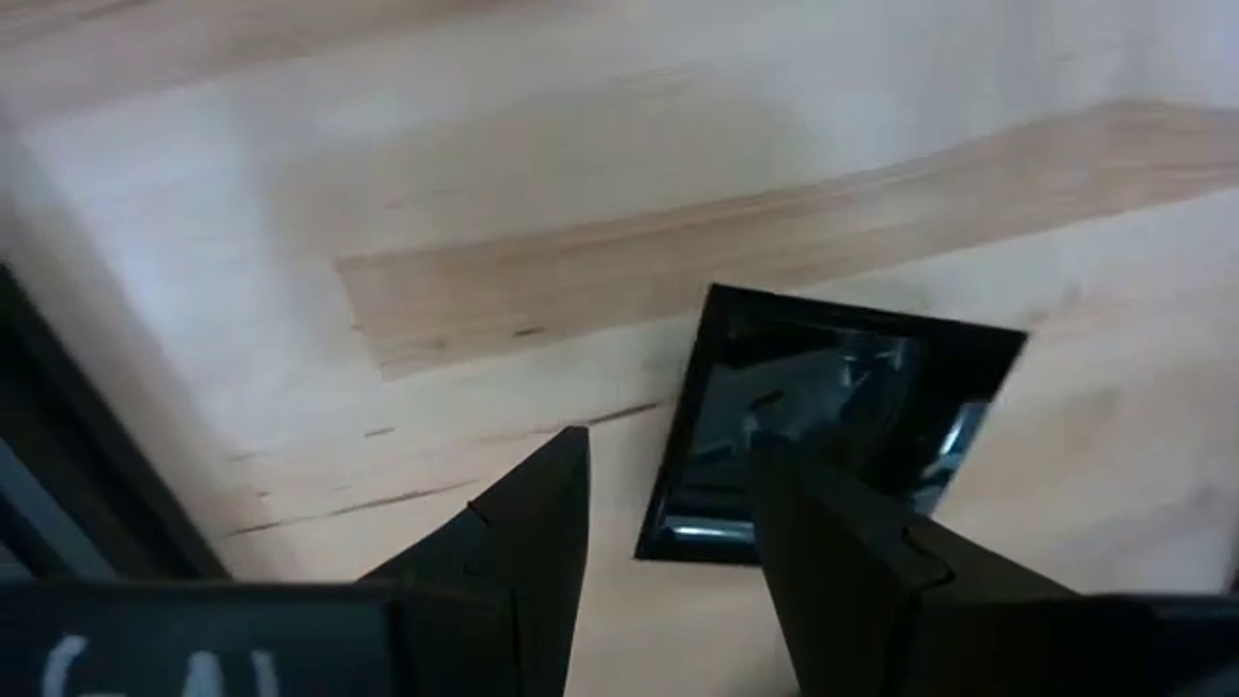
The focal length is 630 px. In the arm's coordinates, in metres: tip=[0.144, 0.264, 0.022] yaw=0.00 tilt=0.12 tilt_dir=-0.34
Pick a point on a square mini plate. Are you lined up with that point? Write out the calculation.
Square mini plate: at (833, 419)
Spot straight below the gripper: (656, 393)
Gap right in the picture ≈ 0.037 m
Gap up in the picture ≈ -0.005 m
Picture right, in the arm's axes = (cos(yaw), sin(yaw)) = (cos(0.00), sin(0.00)) = (1.000, 0.000)
Picture up, in the arm's axes = (-sin(yaw), cos(yaw)) = (0.000, 1.000)
Move = gap right · picture right + gap up · picture up = 0.037 · (1.000, 0.000) + (-0.005) · (0.000, 1.000) = (0.037, -0.005) m
Goal = tip + move = (0.144, 0.264) + (0.037, -0.005) = (0.181, 0.259) m
Length of the move = √(0.037² + (-0.005)²) = 0.037 m
Lined up (within 0.02 m)? 0.037 ≥ 0.02, so no
